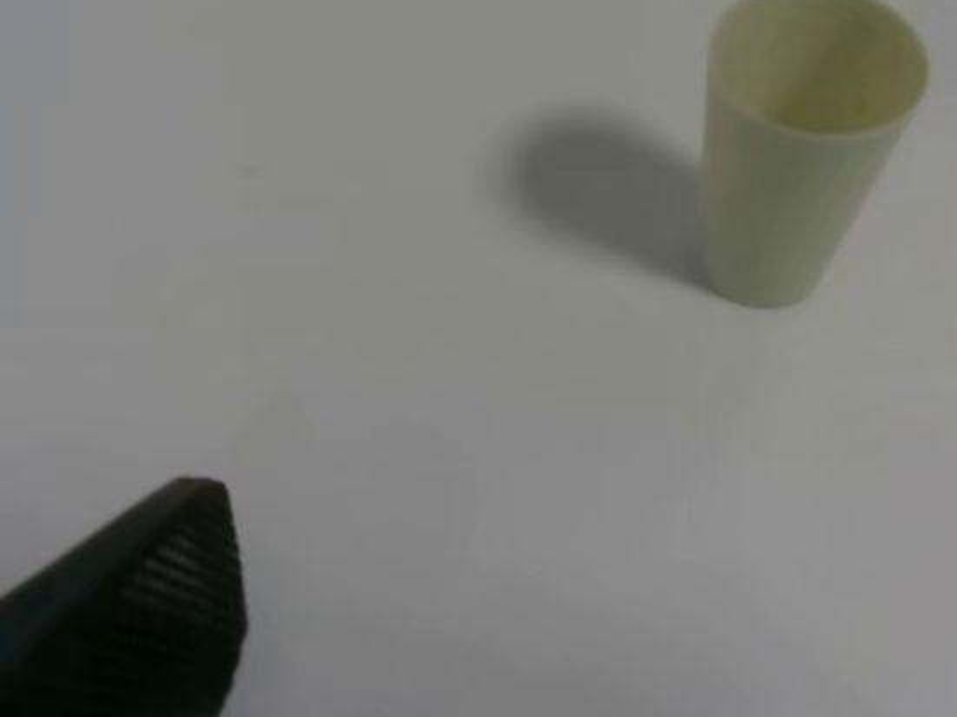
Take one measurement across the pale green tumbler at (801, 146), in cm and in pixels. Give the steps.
True span: about 5.4 cm
Edges: (706, 140), (890, 152)
Apparent span = sqrt((890 - 706)^2 + (152 - 140)^2) = 184 px
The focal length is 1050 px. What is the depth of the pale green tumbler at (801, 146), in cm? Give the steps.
Depth = focal length * true span / apparent span = 1050 * 5.4 / 184 = 30.8 cm
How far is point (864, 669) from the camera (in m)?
0.296
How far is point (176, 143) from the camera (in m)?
0.413
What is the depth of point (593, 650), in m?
0.296
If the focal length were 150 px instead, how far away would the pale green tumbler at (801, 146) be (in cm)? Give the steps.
Depth = focal length * true span / apparent span = 150 * 5.4 / 184 = 4.4 cm
